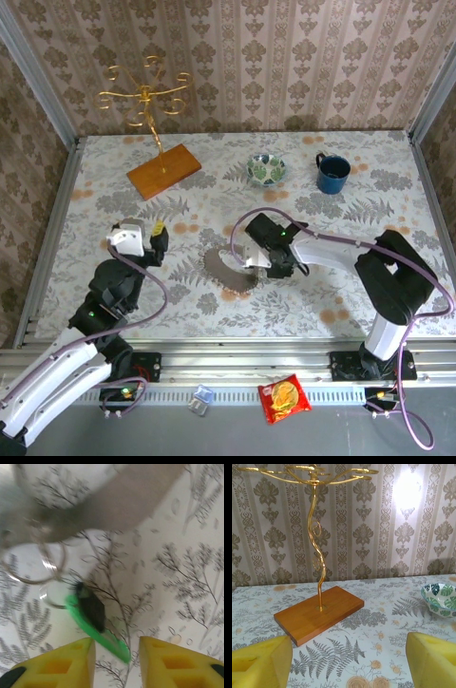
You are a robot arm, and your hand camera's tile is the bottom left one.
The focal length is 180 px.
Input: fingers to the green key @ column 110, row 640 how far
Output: About 0.005 metres
